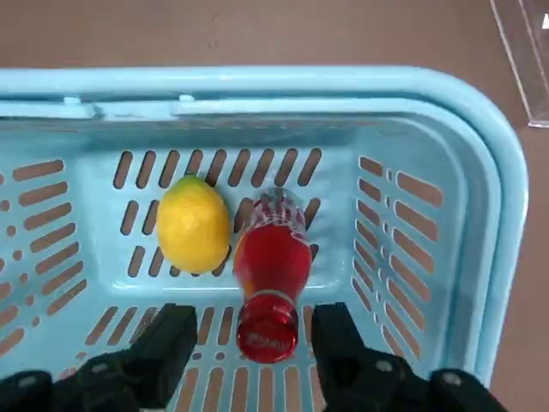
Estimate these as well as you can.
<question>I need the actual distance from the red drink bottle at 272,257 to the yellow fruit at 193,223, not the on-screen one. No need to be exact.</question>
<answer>roughly 0.10 metres</answer>
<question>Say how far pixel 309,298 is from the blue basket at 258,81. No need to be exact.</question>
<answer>roughly 0.26 metres</answer>
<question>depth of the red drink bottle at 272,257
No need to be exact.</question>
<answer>roughly 0.19 metres</answer>
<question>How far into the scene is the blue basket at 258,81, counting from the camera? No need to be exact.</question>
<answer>roughly 0.12 metres</answer>
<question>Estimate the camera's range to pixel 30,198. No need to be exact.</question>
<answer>roughly 0.25 metres</answer>
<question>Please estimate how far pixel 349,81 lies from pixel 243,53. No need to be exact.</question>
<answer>roughly 0.19 metres</answer>
